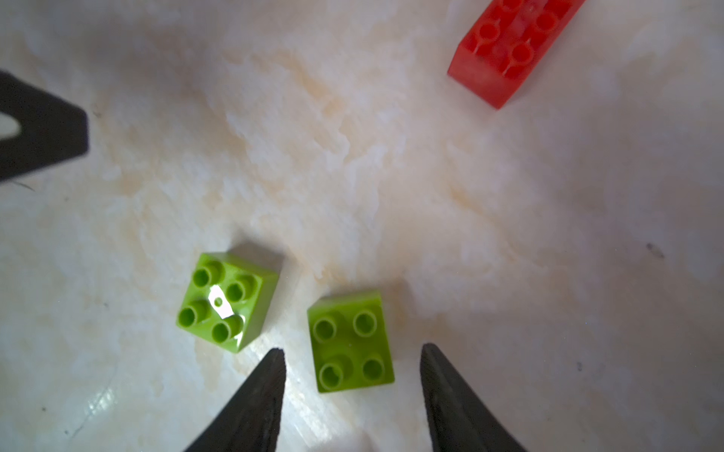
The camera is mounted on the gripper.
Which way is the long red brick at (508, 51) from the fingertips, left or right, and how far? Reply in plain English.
The sideways correction needed to align the end effector with the long red brick at (508, 51) is 66 millimetres to the right.
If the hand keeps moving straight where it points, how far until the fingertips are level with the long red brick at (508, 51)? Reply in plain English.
The remaining forward travel before the fingers are even with the long red brick at (508, 51) is 65 millimetres.
